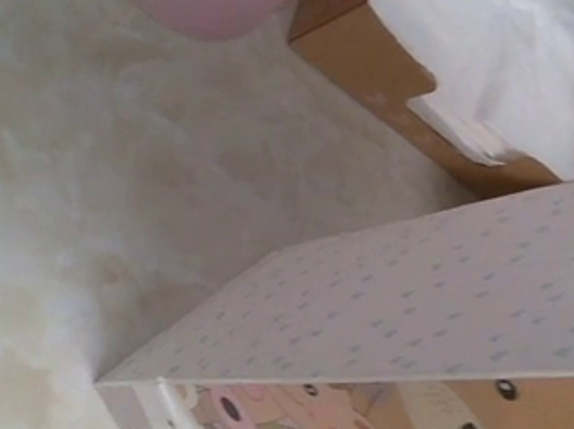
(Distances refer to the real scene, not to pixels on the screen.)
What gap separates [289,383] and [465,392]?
2.24 inches

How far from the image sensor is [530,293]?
16.5 cm

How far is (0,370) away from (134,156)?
0.340ft

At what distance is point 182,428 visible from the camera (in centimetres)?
25.2

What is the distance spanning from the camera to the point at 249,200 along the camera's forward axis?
0.353m

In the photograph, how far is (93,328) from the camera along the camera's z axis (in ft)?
0.957

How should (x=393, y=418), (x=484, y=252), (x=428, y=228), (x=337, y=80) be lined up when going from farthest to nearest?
(x=337, y=80) > (x=428, y=228) > (x=484, y=252) > (x=393, y=418)

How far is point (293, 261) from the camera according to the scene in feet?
0.963

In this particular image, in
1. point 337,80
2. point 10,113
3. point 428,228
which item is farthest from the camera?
point 337,80

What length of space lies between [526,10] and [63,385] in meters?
0.360

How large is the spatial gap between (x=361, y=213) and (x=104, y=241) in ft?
0.501

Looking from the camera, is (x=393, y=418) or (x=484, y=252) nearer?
(x=393, y=418)

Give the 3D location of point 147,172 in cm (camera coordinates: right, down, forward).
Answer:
(-6.0, -1.8, 32.0)

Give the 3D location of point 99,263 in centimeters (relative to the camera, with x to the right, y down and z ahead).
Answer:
(-7.6, 2.0, 29.8)

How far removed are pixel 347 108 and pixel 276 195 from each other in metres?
0.077

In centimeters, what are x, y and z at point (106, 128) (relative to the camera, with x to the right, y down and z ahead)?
(-7.5, -3.6, 31.3)

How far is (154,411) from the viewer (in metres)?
0.259

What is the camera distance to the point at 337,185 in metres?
0.393

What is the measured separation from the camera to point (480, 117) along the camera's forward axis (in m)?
0.414

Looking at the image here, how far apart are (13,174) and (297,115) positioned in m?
0.152

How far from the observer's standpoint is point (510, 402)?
0.456 feet

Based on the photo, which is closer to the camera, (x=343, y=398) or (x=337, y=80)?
(x=343, y=398)

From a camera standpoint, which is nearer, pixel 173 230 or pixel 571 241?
pixel 571 241
